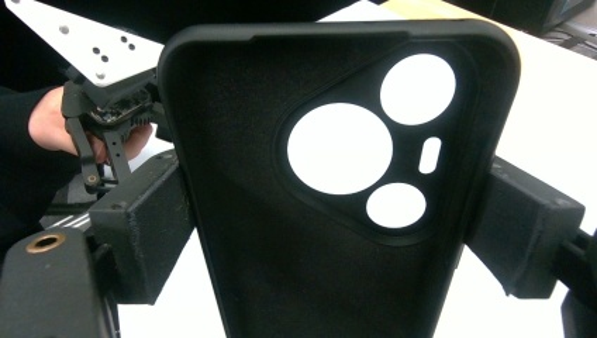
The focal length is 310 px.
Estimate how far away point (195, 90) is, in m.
0.073
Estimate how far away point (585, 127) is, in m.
0.293
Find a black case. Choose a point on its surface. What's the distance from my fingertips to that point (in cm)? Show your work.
Where the fingertips would meet: pixel (322, 186), depth ≈ 11.2 cm
Black case: pixel (321, 275), depth ≈ 9.6 cm
Ahead = object depth − fingertip depth = 9.6 − 11.2 = -1.6 cm
Right of the fingertips ≈ -0.1 cm
Down from the fingertips ≈ 2.7 cm
Total distance = √(ahead² + right² + down²) = √((-1.6)² + (-0.1)² + 2.7²) = 3.1 cm
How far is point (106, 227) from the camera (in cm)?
6.4
